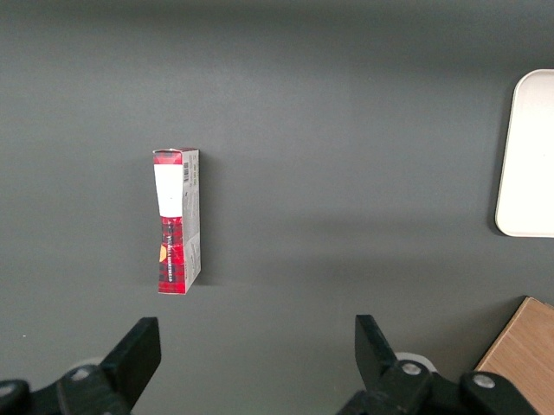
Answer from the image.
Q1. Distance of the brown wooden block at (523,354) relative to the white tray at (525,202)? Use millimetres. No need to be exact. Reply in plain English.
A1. Measured point to point, the white tray at (525,202) and the brown wooden block at (523,354) are 244 mm apart.

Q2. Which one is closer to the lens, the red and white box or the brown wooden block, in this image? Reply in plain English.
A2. For the red and white box versus the brown wooden block, closer to the camera is the red and white box.

